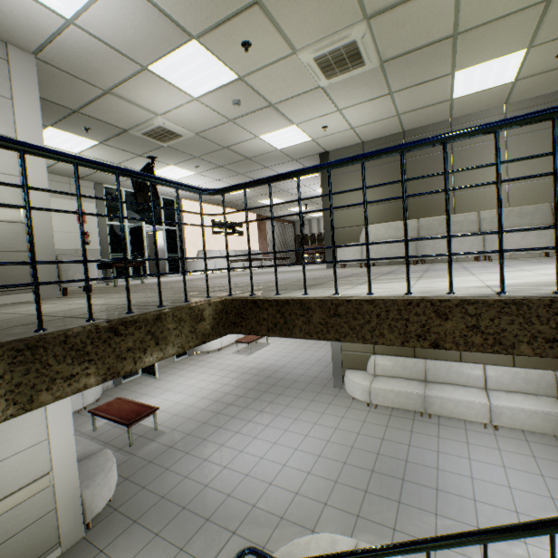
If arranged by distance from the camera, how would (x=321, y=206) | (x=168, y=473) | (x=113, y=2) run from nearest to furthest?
(x=113, y=2) → (x=168, y=473) → (x=321, y=206)

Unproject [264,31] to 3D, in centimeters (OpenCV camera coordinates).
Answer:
(-18, -323, 374)

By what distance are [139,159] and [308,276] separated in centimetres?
605

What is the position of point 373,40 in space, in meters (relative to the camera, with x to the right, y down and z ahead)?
(1.34, -3.37, 4.04)

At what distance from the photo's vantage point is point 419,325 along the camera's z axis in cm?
174

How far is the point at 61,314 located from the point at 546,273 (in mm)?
4163

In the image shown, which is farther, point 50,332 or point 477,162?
point 477,162

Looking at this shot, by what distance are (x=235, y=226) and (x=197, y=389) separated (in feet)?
29.7

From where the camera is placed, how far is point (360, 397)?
291 inches

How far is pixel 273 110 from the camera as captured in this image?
5729mm

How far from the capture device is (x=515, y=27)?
3.96 m

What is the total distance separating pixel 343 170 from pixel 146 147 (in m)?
5.10

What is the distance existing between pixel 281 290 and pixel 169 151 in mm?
6311

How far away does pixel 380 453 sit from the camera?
559cm

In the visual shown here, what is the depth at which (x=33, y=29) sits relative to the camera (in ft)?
11.4

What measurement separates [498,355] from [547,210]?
3234 millimetres

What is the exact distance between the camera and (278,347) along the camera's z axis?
13.0 m

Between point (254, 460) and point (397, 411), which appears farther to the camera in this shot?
point (397, 411)

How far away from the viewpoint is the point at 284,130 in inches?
261

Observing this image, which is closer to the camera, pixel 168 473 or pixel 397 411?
pixel 168 473

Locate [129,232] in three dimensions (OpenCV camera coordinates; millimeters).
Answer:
(-5400, -1691, 10442)

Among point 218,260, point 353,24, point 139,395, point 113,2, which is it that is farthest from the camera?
point 218,260

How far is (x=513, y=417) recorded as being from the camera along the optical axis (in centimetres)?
582
